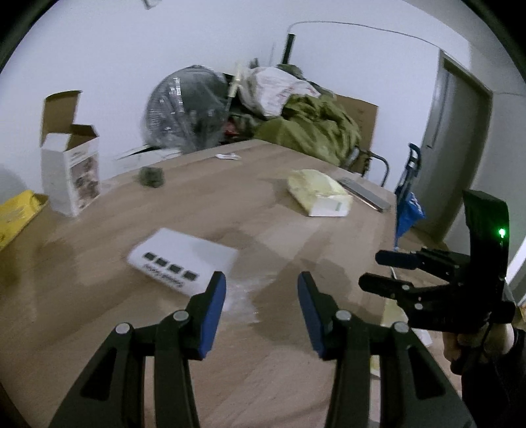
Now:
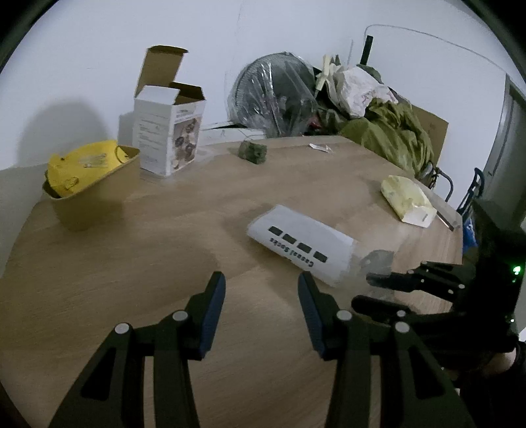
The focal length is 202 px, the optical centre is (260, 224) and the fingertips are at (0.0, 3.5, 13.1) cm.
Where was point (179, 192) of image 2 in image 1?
[80, 231]
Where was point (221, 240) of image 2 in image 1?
[106, 272]
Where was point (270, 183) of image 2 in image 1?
[164, 205]
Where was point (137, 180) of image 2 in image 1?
[50, 225]
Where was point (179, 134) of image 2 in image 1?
[78, 176]
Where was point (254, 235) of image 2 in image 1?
[133, 264]
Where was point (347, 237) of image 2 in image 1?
[228, 248]
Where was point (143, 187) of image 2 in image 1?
[52, 231]
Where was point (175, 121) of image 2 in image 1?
[70, 165]
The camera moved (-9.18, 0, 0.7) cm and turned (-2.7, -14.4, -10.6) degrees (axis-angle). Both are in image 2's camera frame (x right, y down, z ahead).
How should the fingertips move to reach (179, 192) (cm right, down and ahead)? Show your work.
In image 1: (80, 231)
Lens distortion: too large to triangulate
Estimated depth ~ 28.2 cm
Right of the camera ~ -12.0 cm
Down from the camera ~ -4.8 cm
From the fingertips = (right, down, depth) - fingertips = (-12.0, -4.8, 28.2) - (0.0, 3.5, 13.1) = (-12.0, -8.3, 15.1) cm
Is that point where the fingertips would close? no
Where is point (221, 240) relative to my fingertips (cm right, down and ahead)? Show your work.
In image 1: (106, 272)
Lens distortion: too large to triangulate
Estimated depth ~ 22.7 cm
Right of the camera = (x - centre x) * depth / focal length = (221 - 260) * 22.7 / 202 = -4.4 cm
Down from the camera = (y - centre y) * depth / focal length = (240 - 224) * 22.7 / 202 = 1.8 cm
From the fingertips = (right, down, depth) - fingertips = (-4.4, 1.8, 22.7) - (0.0, 3.5, 13.1) = (-4.4, -1.7, 9.6) cm
Is that point where the fingertips would close? no
